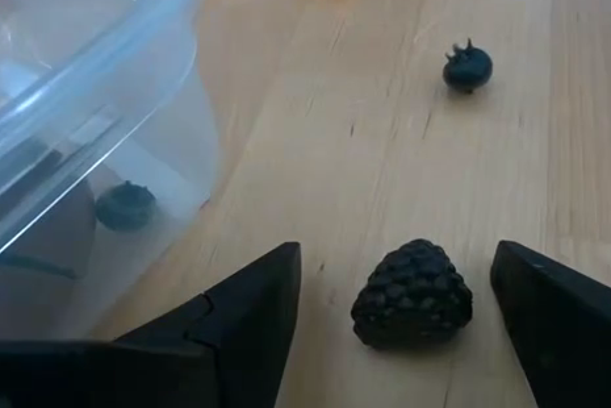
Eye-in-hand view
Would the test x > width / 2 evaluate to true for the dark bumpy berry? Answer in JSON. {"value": "yes"}
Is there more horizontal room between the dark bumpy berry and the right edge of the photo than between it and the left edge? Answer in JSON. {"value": "no"}
